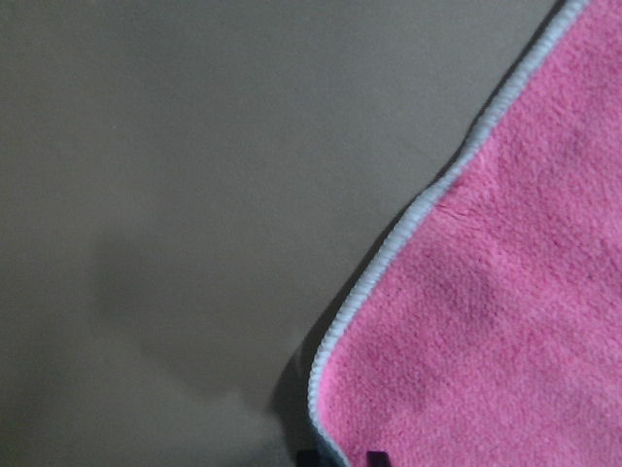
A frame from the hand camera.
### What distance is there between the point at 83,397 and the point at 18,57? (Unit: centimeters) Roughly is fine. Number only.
12

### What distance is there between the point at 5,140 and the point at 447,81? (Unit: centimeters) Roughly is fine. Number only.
16

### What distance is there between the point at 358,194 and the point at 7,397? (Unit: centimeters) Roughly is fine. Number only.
15

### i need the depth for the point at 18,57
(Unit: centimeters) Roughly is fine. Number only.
16

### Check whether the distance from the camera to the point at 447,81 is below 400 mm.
Yes.

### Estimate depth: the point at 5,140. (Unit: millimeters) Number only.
159

